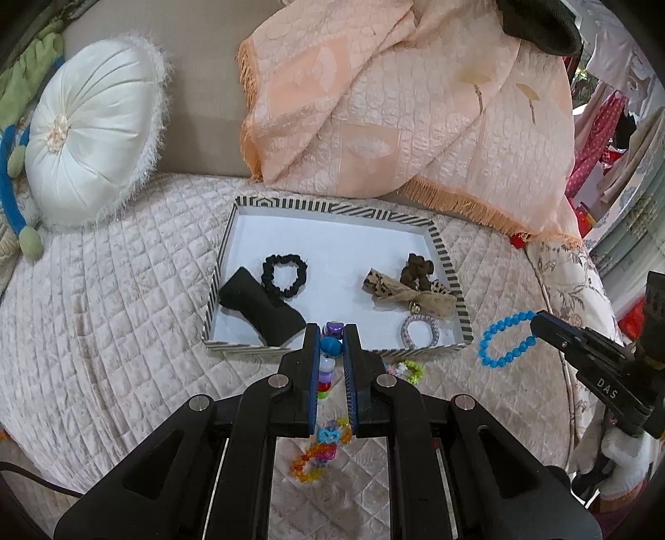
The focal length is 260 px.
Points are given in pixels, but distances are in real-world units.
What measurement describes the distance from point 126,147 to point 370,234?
16.86 inches

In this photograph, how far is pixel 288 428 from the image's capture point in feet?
0.21

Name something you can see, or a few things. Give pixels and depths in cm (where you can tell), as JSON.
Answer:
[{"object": "blue bead bracelet", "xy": [504, 339]}, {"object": "peach fringed throw", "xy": [395, 104], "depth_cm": 34.3}, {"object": "pale lilac hair tie", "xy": [422, 330]}, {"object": "small yellow-green bead bracelet", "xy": [412, 366]}, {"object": "quilted cover", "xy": [104, 332]}, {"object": "brown scrunchie", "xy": [417, 268], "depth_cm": 35.3}]

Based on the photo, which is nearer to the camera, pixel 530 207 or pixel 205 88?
pixel 205 88

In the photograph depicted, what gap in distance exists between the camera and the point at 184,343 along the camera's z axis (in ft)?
0.84

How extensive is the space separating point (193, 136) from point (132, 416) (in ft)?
1.58

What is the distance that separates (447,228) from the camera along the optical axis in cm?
47.1

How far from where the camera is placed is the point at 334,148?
15.89 inches

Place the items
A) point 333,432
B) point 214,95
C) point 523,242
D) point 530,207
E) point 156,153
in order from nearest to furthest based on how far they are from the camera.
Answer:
point 333,432
point 156,153
point 214,95
point 530,207
point 523,242

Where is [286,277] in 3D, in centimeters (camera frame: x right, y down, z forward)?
(-5.6, 0.6, 33.1)

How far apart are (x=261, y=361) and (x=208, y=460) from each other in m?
0.23

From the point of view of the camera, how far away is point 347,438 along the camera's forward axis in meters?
0.23

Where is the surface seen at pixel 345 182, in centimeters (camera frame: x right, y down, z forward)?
(2.8, -15.7, 43.1)

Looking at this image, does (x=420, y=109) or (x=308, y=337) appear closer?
(x=308, y=337)

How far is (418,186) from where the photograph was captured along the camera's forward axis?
433 millimetres

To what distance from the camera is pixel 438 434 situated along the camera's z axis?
63 mm

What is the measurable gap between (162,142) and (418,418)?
1.539ft

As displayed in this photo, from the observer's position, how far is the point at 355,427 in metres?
0.06
